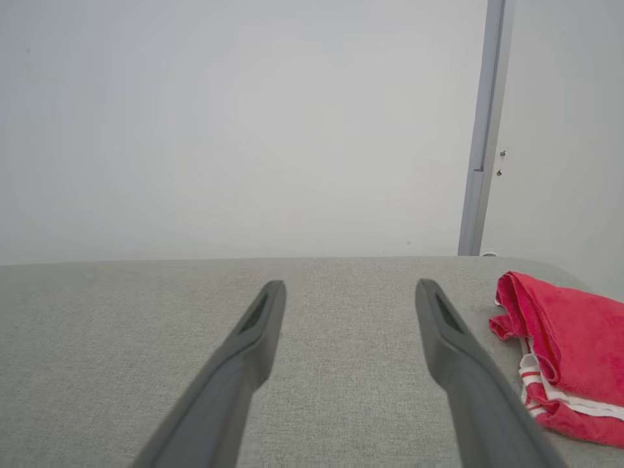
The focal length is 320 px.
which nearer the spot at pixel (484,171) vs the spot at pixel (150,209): the spot at pixel (484,171)
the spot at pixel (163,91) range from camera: 0.584 metres
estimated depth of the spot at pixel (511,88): 0.535 metres
